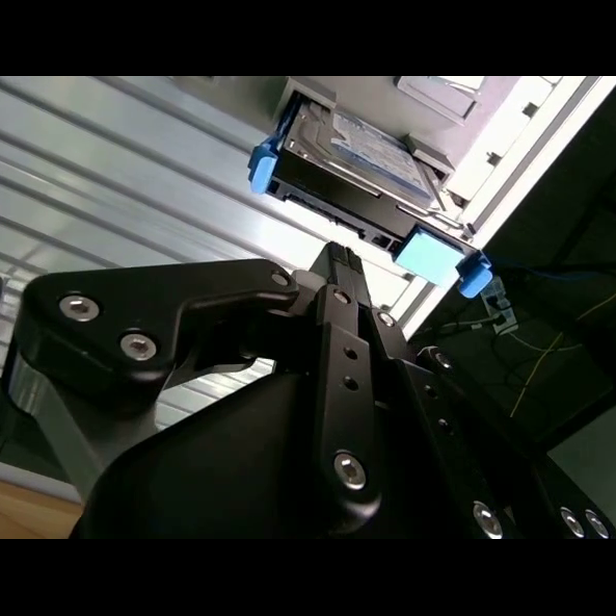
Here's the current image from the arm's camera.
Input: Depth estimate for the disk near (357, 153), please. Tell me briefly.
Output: 210 mm.
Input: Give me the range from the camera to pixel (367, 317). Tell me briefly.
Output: Roughly 129 mm from the viewpoint.
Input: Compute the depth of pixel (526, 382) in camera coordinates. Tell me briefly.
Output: Approximately 1511 mm.
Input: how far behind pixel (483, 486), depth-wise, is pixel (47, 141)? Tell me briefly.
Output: Around 251 mm deeper.
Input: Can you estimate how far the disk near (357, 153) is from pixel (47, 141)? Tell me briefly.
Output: Close to 267 mm.
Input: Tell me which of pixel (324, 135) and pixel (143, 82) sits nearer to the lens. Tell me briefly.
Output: Pixel (324, 135) is in front.
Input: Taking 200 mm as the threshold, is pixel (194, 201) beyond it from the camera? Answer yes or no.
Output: Yes.
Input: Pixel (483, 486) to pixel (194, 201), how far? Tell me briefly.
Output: Just about 325 mm.
